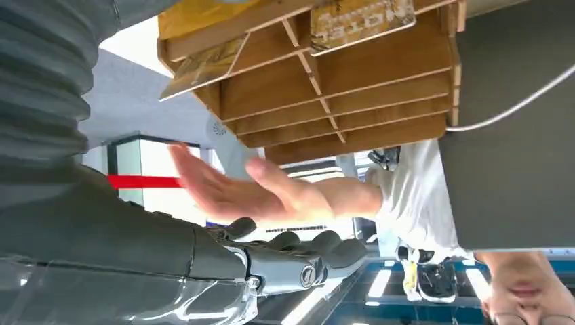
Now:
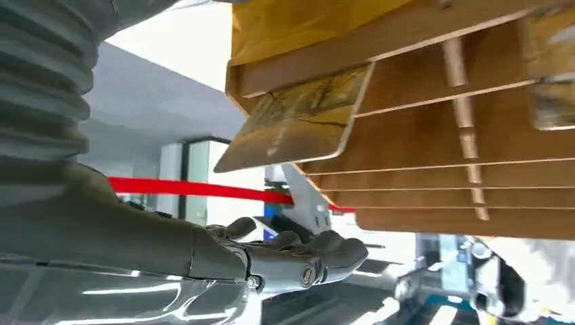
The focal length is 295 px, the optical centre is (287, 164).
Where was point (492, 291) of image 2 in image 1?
[411, 243]
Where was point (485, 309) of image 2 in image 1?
[407, 258]
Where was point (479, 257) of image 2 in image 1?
hidden
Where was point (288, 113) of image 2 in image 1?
[202, 63]
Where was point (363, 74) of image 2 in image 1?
[244, 40]
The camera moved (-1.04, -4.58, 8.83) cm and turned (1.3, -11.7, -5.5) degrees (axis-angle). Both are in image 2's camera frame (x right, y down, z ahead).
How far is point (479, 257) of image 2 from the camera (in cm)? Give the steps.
Match in image 1: hidden, so can't triangulate
Depth by eye ≈ 155.7 cm
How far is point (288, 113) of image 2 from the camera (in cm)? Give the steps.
Match in image 1: (202, 63)
Lens distortion: small
Corrected for the turn = (202, 63) rotated by (-1.3, 11.7, 5.5) degrees = (274, 69)
Parallax in y = 69 − 113 = -44 px
Pixels from centre = 69 − 164 = -95 px
Depth = (focal length × move down − pixels from centre × move ahead) ÷ parallax = (295 × (-4.58) − (-95) × 8.83) ÷ (-44) = (-1351.1 − (-838.85)) ÷ (-44) = -512.25 ÷ (-44) = 11.6 cm
